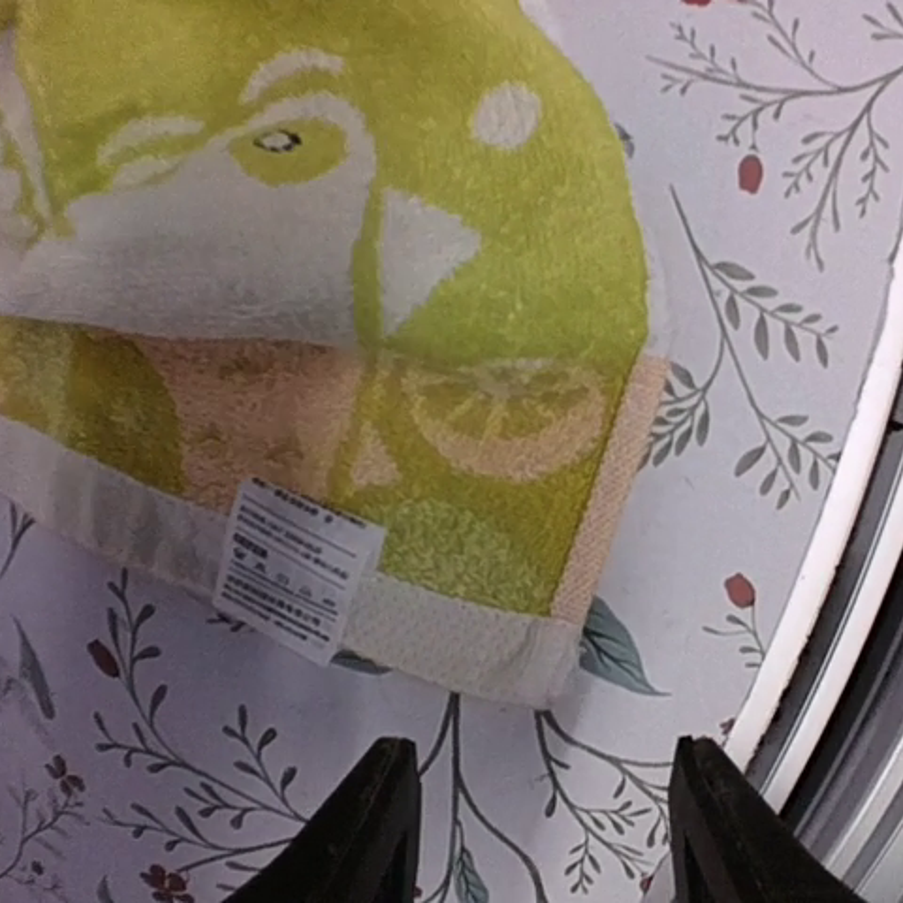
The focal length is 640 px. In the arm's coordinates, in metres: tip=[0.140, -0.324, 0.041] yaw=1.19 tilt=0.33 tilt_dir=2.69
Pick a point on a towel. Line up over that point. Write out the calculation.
Towel: at (309, 245)
Spot straight below the gripper: (541, 683)
Gap right in the picture ~ -0.038 m
Gap up in the picture ~ 0.083 m
Picture right, in the arm's axes = (cos(yaw), sin(yaw)) = (cos(1.19), sin(1.19)) = (0.372, 0.928)
Picture up, in the arm's axes = (-sin(yaw), cos(yaw)) = (-0.928, 0.372)
Move = gap right * picture right + gap up * picture up = -0.038 * (0.372, 0.928) + 0.083 * (-0.928, 0.372) = (-0.091, -0.004) m
Target = tip + move = (0.140, -0.324) + (-0.091, -0.004) = (0.049, -0.328) m
Length of the move = sqrt((-0.091)**2 + (-0.004)**2) = 0.091 m
Lined up already (within 0.02 m)? 0.091 >= 0.02, so no
